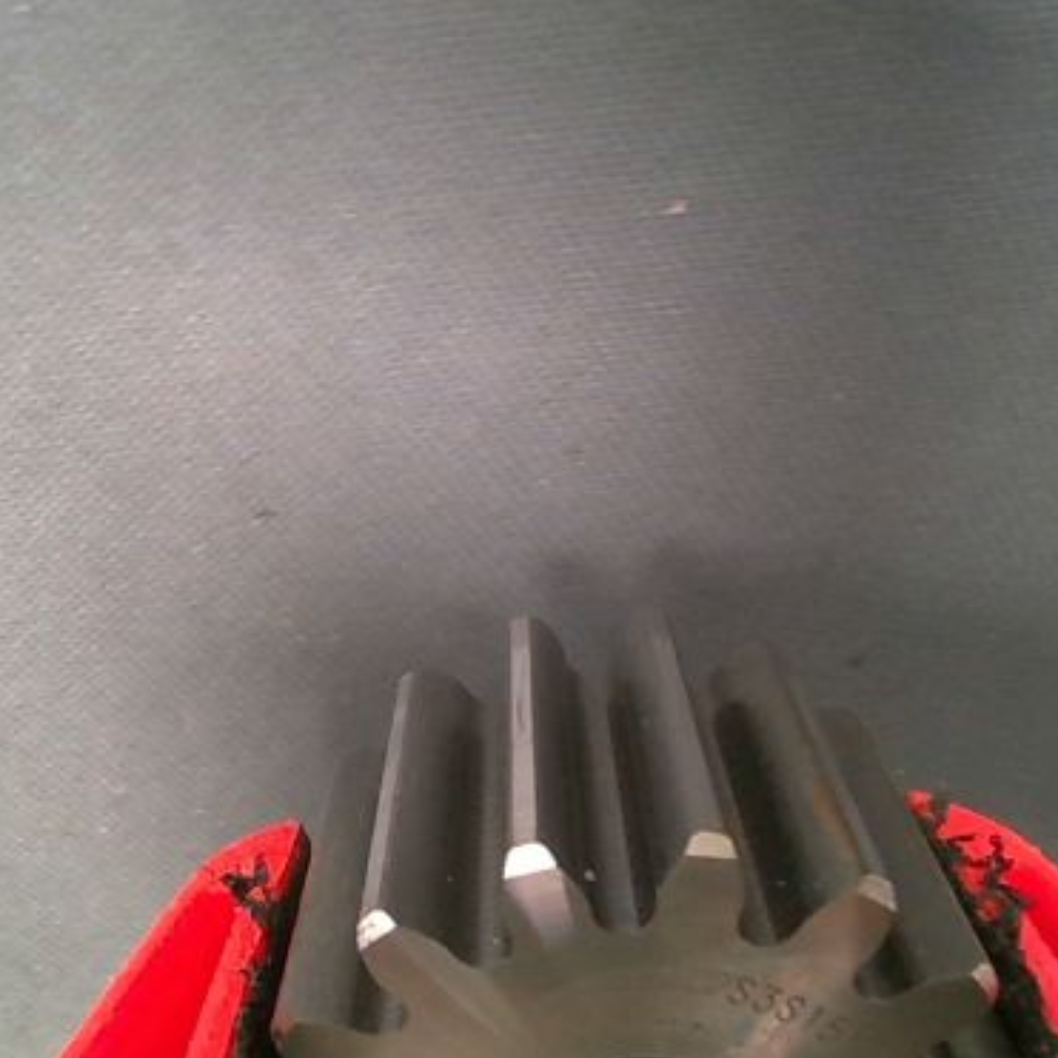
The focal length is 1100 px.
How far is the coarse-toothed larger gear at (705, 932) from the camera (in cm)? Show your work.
Physical span ≈ 4.3 cm
Edges: (298, 932), (971, 932)
Span in the image = 971 − 298 = 673 px
Distance = focal length × physical span ÷ span in the image = 1100 × 4.3 ÷ 673 = 7.0 cm
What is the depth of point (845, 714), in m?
0.090
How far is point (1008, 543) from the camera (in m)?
0.106
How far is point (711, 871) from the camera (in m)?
0.063
